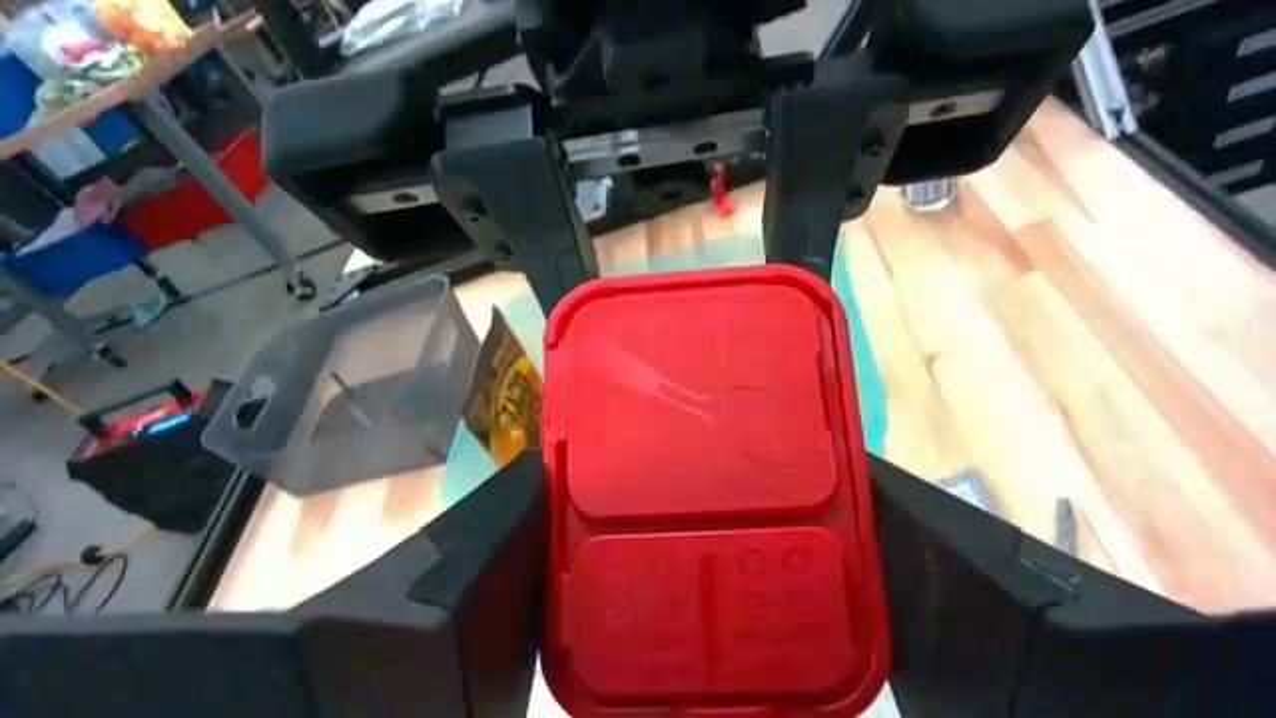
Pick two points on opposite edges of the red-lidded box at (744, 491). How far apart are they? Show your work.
Physical span: about 4.5 cm
Edge pixels: (549, 491), (870, 491)
Span in pixels = 870 - 549 = 321 px
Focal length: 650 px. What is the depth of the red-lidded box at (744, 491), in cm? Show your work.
Distance from the camera = focal length * physical span / span in pixels = 650 * 4.5 / 321 = 9.1 cm
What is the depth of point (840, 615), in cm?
8.2
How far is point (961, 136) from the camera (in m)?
0.18
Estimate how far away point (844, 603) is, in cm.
8.3
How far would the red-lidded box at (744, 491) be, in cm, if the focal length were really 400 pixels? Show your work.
Distance from the camera = focal length * physical span / span in pixels = 400 * 4.5 / 321 = 5.6 cm
